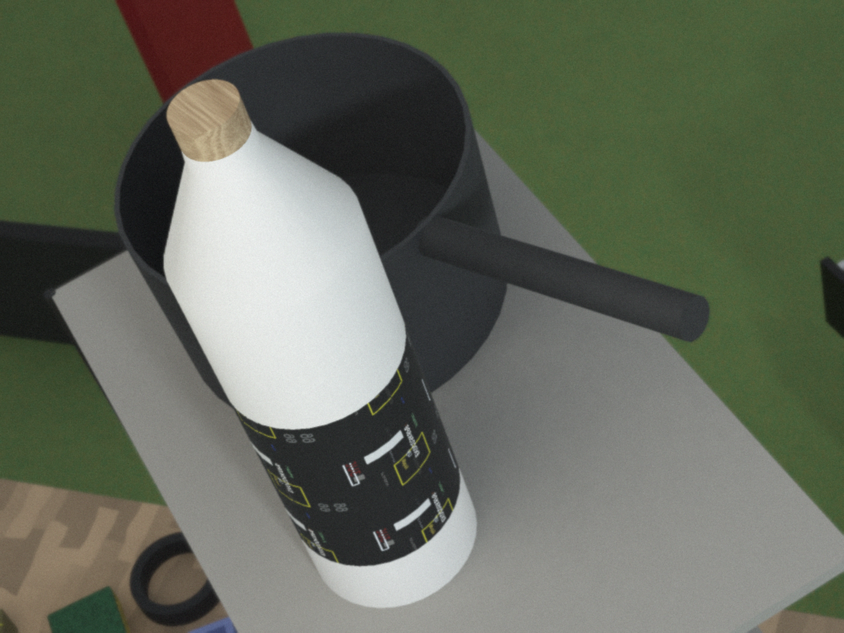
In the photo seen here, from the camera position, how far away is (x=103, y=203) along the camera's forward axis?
3444 millimetres

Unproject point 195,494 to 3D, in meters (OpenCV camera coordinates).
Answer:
(-0.124, 0.097, 0.981)

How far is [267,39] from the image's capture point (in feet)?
11.96

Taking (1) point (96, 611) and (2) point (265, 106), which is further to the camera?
(1) point (96, 611)

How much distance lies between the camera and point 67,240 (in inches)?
116.34

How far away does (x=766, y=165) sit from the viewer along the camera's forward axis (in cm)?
310.6

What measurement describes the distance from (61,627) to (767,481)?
3.596 feet

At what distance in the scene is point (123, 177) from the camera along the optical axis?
0.99 metres

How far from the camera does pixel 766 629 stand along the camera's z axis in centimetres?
167.2

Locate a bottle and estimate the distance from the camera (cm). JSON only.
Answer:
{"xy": [314, 355], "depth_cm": 75.6}

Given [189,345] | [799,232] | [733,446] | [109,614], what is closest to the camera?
[733,446]

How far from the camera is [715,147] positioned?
3161 mm

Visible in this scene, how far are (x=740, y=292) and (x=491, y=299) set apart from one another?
200.3 centimetres

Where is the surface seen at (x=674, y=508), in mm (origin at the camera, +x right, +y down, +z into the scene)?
(127, 97, 903)

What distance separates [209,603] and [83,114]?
199.2 cm

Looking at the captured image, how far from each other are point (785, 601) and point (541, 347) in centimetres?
20.8

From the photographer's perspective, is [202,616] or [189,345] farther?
[202,616]

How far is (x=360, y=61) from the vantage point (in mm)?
1032
